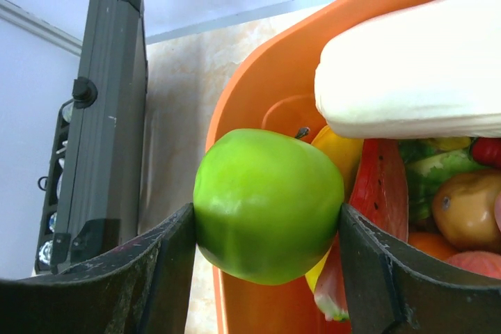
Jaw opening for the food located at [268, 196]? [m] About 0.063 meters.
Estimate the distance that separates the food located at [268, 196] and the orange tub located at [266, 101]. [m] About 0.122 meters.
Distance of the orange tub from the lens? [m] About 0.224 meters.
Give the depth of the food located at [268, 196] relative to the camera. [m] About 0.119 meters.
